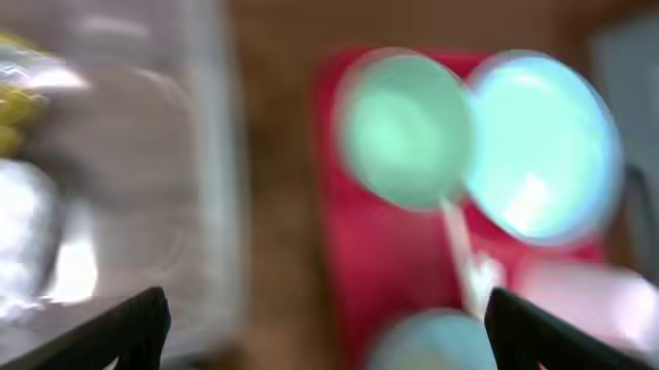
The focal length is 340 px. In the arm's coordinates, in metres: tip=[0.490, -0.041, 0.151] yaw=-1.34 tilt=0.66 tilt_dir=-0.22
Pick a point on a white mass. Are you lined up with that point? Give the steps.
White mass: at (25, 231)
Going straight down, the gripper lands at: (258, 256)
Offset right in the image: about -0.131 m
Offset up in the image: about 0.017 m
Image right, in the arm's axes = (cos(yaw), sin(yaw)) = (cos(-1.34), sin(-1.34)) = (0.229, -0.973)
Image up, in the arm's axes = (-sin(yaw), cos(yaw)) = (0.973, 0.229)
Move = offset right * image right + offset up * image up = -0.131 * (0.229, -0.973) + 0.017 * (0.973, 0.229) = (-0.013, 0.131) m
Target = tip + move = (0.490, -0.041) + (-0.013, 0.131) = (0.477, 0.090) m
Distance to move = sqrt((-0.013)^2 + 0.131^2) = 0.132 m
Lined up (within 0.02 m)? 0.132 >= 0.02, so no
